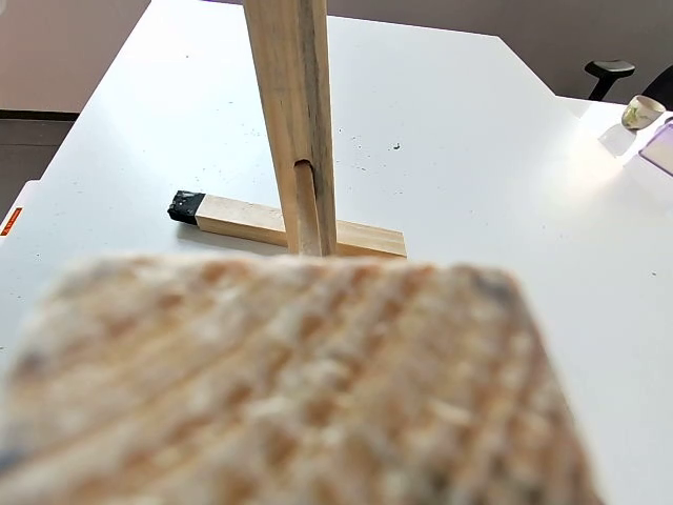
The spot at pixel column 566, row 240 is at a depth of 366 millimetres.
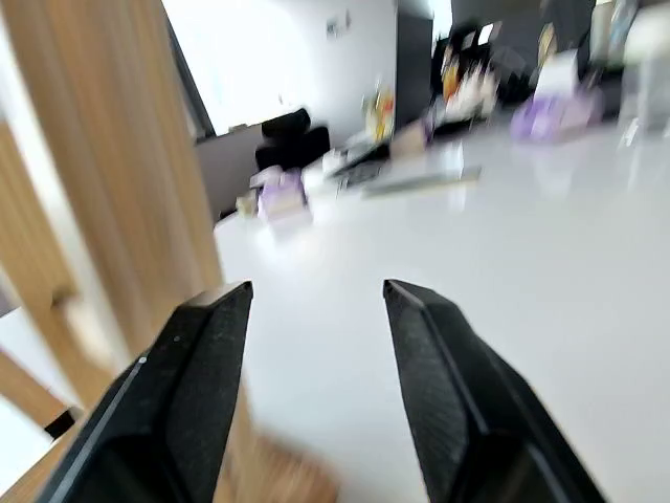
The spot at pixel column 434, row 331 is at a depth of 65 millimetres.
